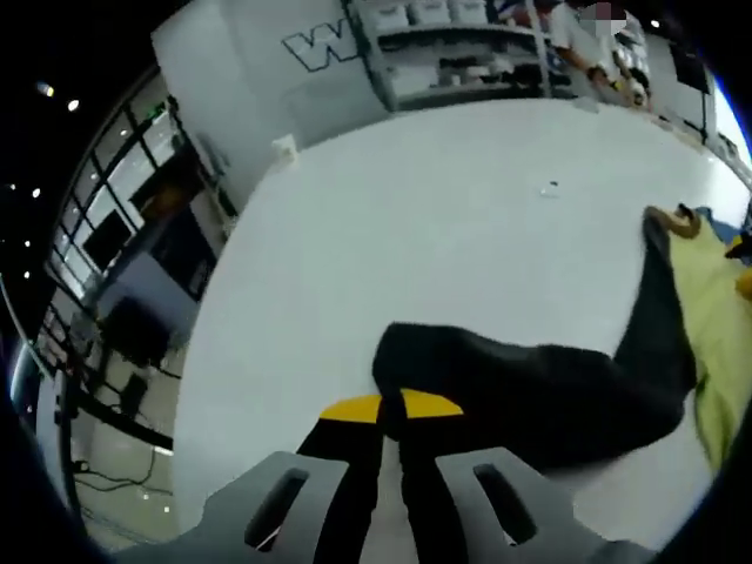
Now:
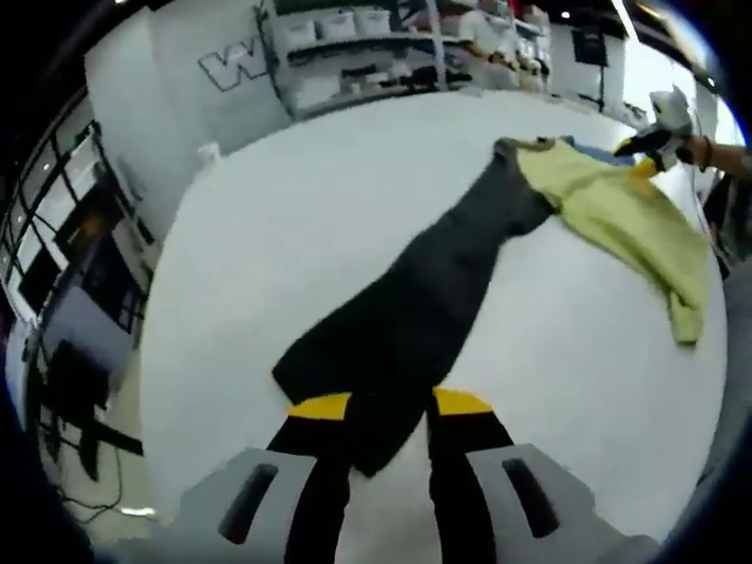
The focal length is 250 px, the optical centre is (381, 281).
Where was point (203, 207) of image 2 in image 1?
[261, 229]
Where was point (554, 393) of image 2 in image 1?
out of view
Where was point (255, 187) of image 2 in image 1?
[323, 219]
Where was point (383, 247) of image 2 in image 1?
hidden
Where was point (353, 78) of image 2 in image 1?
[452, 69]
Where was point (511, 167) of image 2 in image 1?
[666, 275]
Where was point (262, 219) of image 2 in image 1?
[320, 295]
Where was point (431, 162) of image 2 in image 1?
[572, 240]
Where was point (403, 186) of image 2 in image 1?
[534, 293]
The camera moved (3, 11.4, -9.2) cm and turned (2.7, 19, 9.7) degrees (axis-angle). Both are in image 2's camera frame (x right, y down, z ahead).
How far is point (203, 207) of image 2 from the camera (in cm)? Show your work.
In image 1: (261, 229)
Lens distortion: too large to triangulate
Estimated depth ≈ 36.7 cm
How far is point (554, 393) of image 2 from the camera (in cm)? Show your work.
In image 1: out of view, so can't triangulate
Estimated depth ≈ 11.0 cm
